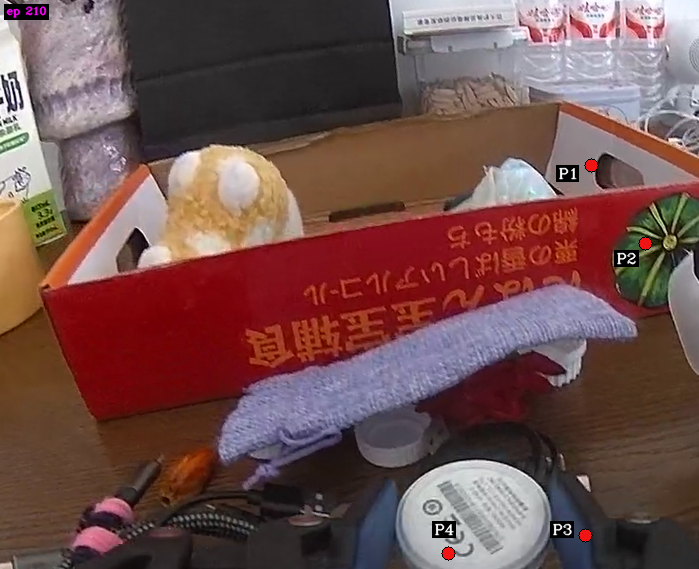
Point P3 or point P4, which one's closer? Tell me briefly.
Should be point P3.
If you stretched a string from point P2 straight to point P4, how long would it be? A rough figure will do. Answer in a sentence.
That's roughly 211 mm.
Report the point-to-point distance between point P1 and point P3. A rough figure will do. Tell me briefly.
About 375 mm.
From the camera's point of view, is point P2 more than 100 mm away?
yes
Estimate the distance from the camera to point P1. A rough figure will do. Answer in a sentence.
I'd say 425 mm.
